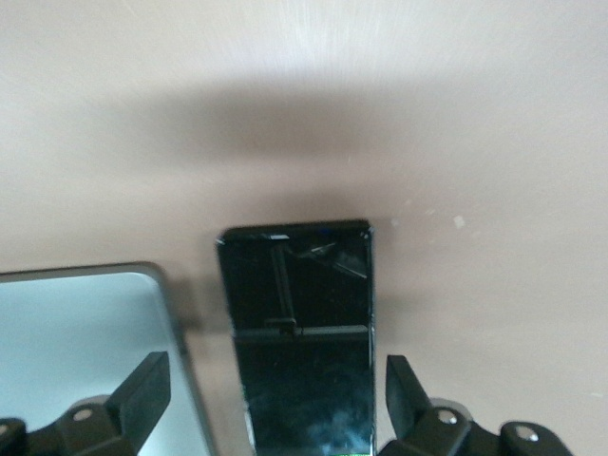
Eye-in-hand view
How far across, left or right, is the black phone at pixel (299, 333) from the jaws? right by 8 millimetres
